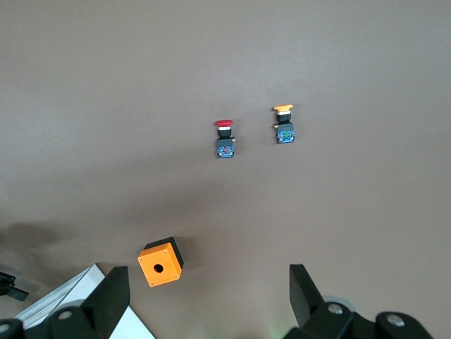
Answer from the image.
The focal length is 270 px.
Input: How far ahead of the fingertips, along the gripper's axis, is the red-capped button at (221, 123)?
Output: The red-capped button at (221, 123) is 42.0 centimeters ahead.
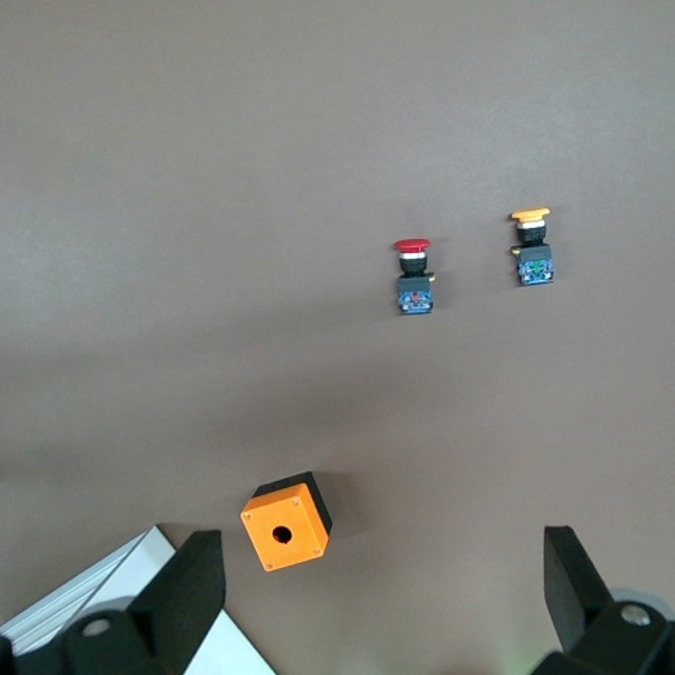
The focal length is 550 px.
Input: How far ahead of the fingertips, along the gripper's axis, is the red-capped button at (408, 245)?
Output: The red-capped button at (408, 245) is 41.9 centimeters ahead.
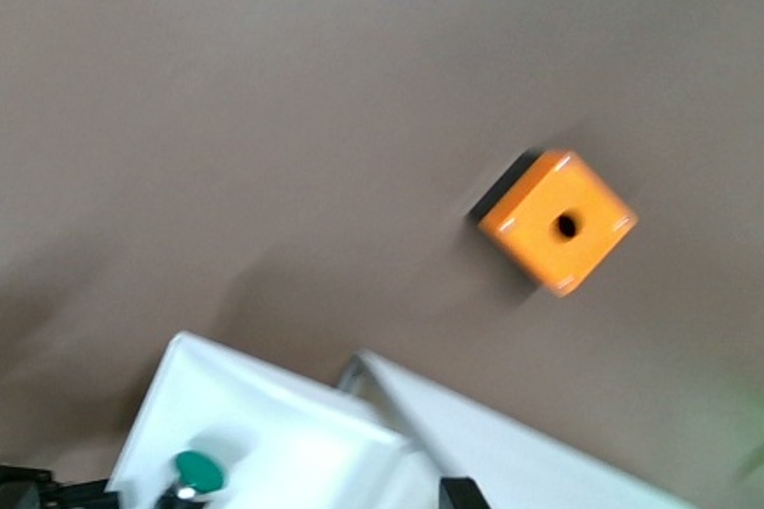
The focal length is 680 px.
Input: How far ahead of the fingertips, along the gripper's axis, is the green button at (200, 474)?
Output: The green button at (200, 474) is 27.4 centimeters ahead.
